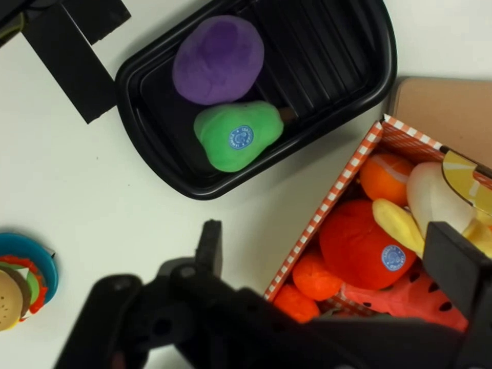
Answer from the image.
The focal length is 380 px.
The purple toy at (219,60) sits 30.4 centimetres from the camera.
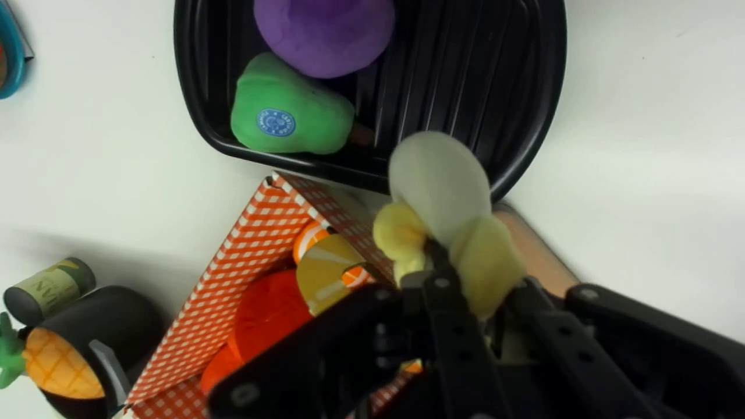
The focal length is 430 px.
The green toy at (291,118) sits 27.1 centimetres from the camera.
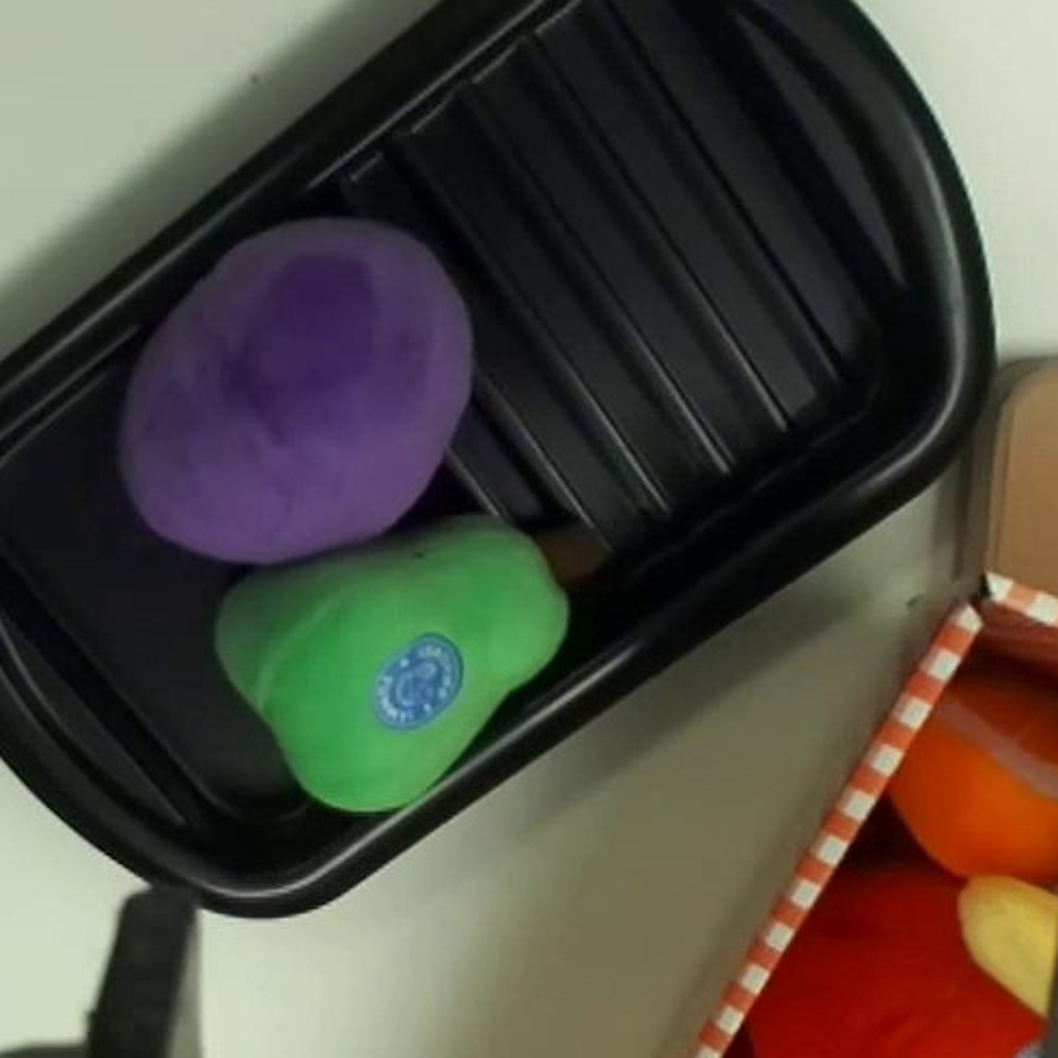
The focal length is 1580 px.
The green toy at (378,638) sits 35.1 centimetres from the camera.
